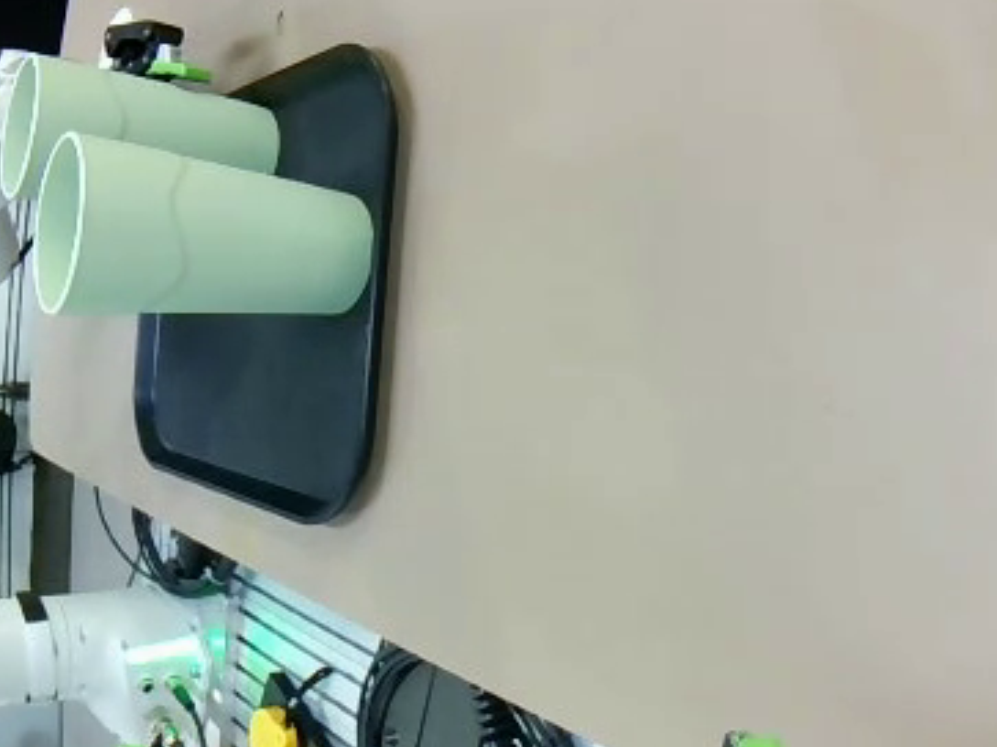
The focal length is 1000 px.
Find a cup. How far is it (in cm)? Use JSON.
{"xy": [146, 229], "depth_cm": 42.1}
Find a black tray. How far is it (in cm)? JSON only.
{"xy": [256, 407], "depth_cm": 61.3}
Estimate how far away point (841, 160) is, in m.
0.289
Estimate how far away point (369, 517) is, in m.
0.513
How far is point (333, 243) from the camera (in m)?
0.488
